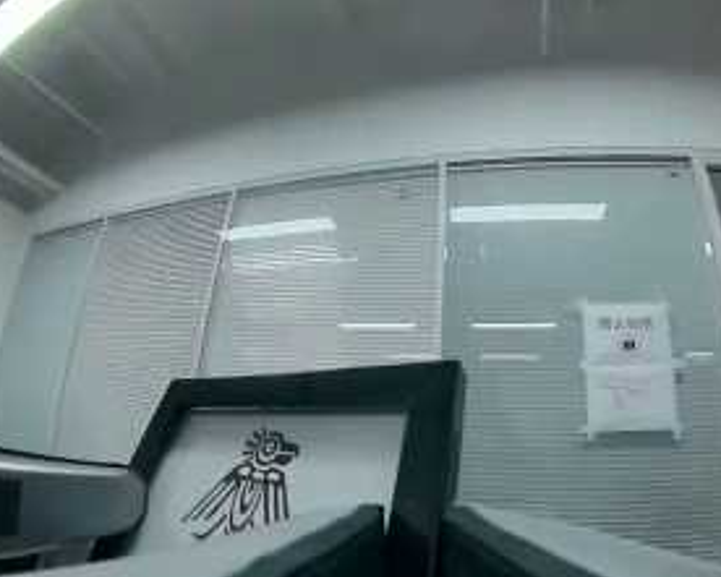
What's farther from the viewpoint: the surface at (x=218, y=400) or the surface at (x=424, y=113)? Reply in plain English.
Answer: The more distant is the surface at (x=424, y=113).
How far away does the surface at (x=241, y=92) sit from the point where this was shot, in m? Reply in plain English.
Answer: Depth: 2.41m.
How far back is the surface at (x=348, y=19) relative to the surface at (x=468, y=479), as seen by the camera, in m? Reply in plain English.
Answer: The surface at (x=348, y=19) is 1.03m farther back.
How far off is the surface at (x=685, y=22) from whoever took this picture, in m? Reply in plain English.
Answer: It's about 1.57m away.
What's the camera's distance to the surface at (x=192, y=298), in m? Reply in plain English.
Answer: Somewhere near 1.90m.
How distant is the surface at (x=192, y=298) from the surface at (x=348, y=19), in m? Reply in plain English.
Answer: I get 1.90m.
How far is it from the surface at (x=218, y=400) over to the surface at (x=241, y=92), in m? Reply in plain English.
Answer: About 2.69m, straight-line.
